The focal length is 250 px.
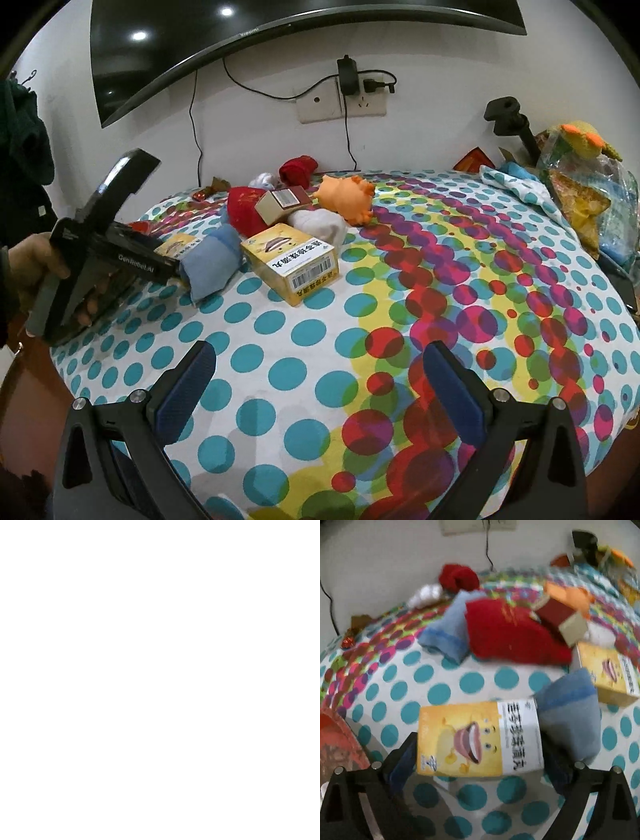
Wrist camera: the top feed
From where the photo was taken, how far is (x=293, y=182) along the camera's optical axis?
41.4 centimetres

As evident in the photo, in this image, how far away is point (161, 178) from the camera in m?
0.56

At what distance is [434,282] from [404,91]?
384 millimetres

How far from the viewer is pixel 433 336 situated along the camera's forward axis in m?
0.15

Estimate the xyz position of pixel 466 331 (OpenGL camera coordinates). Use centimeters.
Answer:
(10.0, -4.0, -14.2)

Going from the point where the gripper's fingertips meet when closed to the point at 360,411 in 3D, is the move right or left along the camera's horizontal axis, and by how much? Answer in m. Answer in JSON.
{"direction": "right", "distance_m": 0.022}

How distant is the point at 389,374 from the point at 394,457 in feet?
0.17

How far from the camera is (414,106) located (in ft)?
1.18

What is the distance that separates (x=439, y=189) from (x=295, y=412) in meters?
0.36

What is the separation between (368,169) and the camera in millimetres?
465

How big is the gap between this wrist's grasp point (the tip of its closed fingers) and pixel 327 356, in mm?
28

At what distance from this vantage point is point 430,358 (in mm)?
99

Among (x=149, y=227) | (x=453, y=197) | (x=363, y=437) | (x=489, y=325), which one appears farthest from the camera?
(x=149, y=227)

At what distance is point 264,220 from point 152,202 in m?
0.61

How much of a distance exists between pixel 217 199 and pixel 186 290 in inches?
12.64

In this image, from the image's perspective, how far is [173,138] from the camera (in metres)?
0.48

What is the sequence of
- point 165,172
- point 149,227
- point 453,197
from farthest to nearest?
1. point 165,172
2. point 149,227
3. point 453,197

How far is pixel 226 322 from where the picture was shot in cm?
19.2

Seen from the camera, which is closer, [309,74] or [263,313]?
[263,313]

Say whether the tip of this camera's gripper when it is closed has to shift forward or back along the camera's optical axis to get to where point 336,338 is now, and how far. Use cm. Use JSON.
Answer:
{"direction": "forward", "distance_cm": 3.3}

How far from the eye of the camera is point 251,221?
277 millimetres

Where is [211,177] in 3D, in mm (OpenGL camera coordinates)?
(-267, 235, -541)

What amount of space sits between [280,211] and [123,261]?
0.16 metres

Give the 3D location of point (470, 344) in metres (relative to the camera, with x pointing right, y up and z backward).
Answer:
(0.098, -0.048, -0.133)

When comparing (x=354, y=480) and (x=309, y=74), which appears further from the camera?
(x=309, y=74)

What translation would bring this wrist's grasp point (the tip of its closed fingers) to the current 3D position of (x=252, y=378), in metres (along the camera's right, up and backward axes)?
(-0.045, -0.033, -0.016)

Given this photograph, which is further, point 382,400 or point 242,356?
point 242,356
